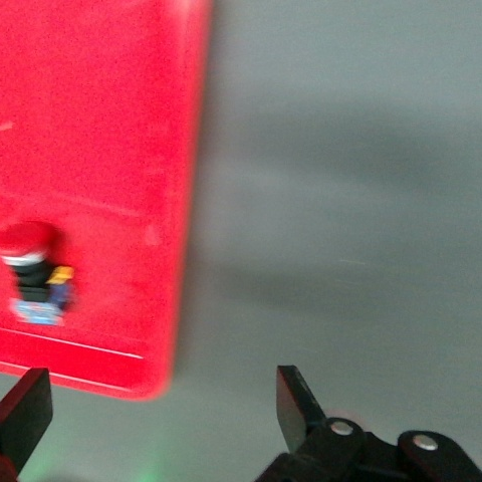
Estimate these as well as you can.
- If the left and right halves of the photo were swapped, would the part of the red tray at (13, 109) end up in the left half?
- no
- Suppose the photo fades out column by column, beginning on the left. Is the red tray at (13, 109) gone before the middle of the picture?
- yes
